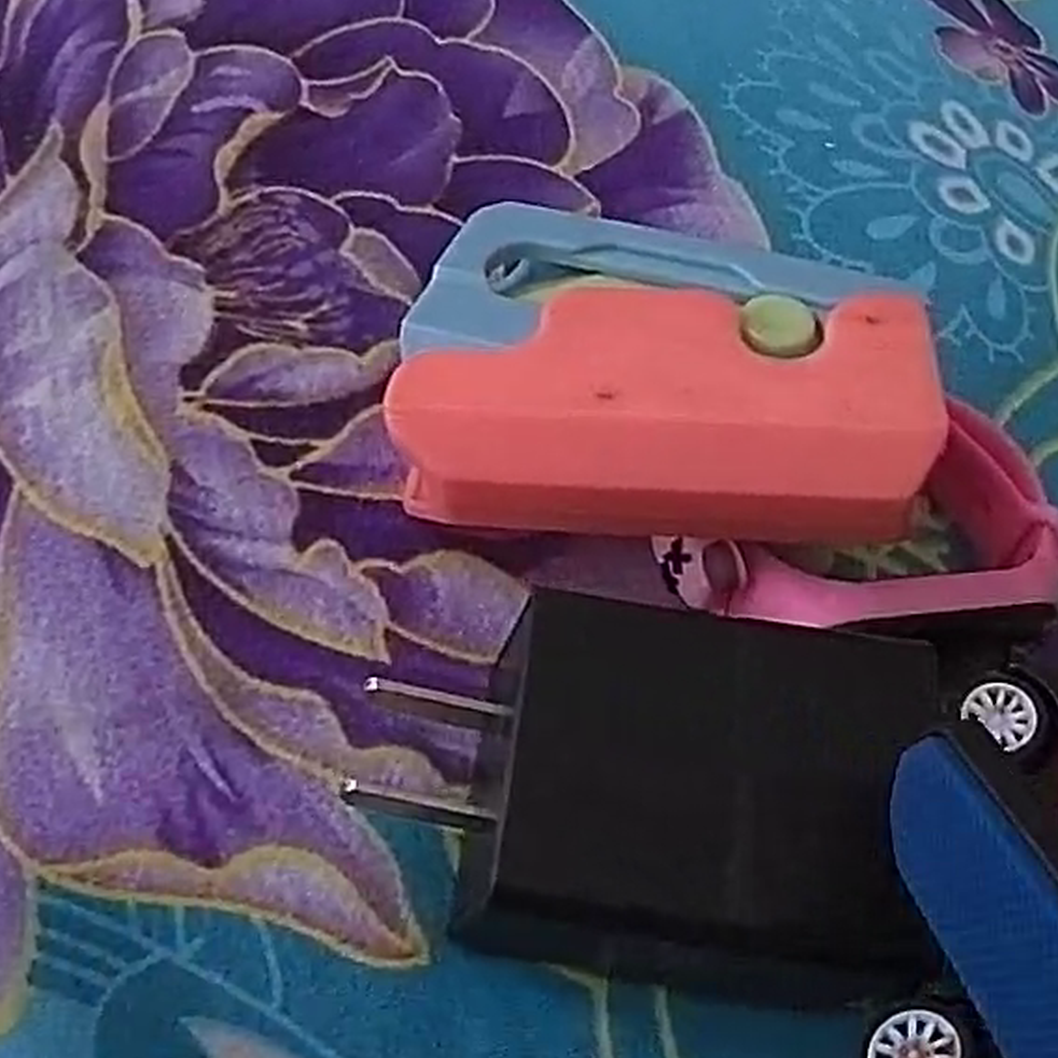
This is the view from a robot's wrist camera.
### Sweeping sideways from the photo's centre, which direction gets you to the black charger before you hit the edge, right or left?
Right.

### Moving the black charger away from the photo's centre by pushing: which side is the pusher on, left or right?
Left.

